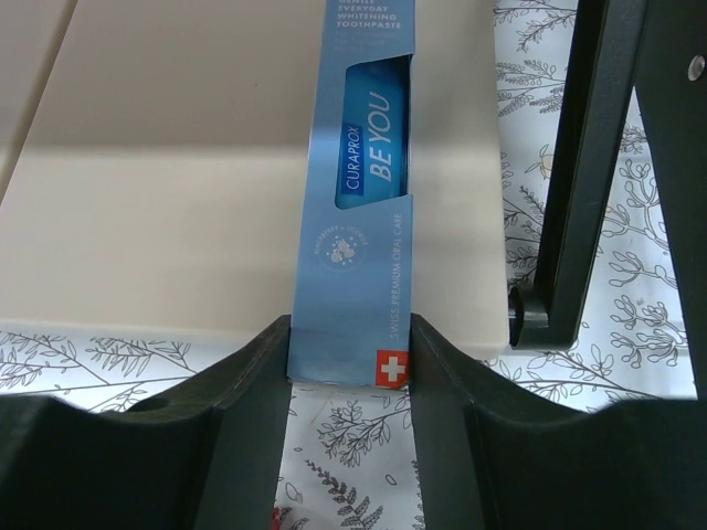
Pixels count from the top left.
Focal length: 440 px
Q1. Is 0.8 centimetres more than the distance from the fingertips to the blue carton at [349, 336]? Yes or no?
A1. no

